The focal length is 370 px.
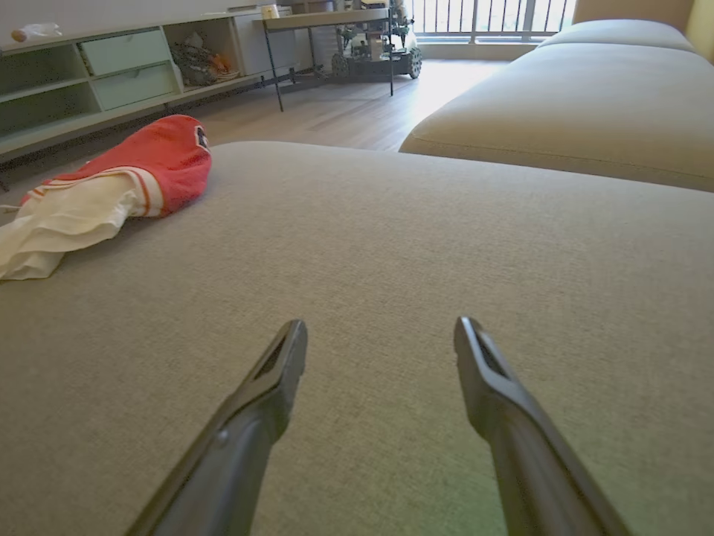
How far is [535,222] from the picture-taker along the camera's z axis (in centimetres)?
25.4

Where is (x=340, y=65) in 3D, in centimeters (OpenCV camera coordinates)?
(-12.5, -156.4, 295.7)

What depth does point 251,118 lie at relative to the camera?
230.5 centimetres

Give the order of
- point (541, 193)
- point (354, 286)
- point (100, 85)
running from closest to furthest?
1. point (354, 286)
2. point (541, 193)
3. point (100, 85)

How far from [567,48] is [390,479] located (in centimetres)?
145.9

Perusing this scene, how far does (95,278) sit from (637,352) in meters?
0.335

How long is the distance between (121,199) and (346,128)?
1.804m

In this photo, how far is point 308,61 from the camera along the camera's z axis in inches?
119.14

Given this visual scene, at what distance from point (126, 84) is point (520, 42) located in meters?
3.159

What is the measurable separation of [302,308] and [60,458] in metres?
0.133

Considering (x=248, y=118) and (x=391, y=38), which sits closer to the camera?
(x=248, y=118)

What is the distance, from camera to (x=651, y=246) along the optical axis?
218 mm

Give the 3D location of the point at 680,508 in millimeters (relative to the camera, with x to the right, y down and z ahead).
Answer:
(109, 80, 107)

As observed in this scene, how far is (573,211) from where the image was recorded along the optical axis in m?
0.263

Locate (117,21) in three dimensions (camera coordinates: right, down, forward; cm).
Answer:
(-133.3, -137.2, 214.0)

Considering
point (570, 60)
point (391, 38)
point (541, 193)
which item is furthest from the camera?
point (391, 38)

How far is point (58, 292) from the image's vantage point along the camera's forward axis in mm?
262

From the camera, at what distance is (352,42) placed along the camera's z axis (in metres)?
3.014

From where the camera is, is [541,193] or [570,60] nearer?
[541,193]

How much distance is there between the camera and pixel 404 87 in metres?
2.697

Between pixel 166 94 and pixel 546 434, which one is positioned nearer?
pixel 546 434

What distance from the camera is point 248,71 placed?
8.268ft

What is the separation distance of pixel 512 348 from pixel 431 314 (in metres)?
0.044
